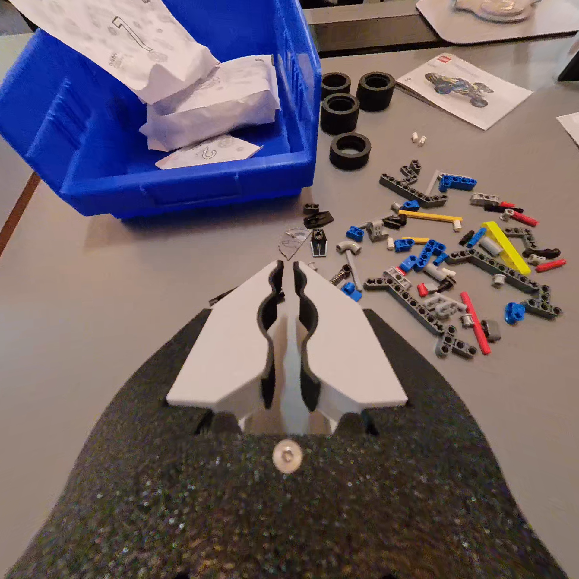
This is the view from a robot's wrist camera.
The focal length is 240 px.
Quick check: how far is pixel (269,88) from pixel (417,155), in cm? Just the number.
17.2

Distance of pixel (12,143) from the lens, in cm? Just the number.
16.1

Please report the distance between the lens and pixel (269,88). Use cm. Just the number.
25.1

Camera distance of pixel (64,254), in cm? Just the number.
22.8

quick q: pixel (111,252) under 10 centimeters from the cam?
No

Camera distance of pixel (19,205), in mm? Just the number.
259

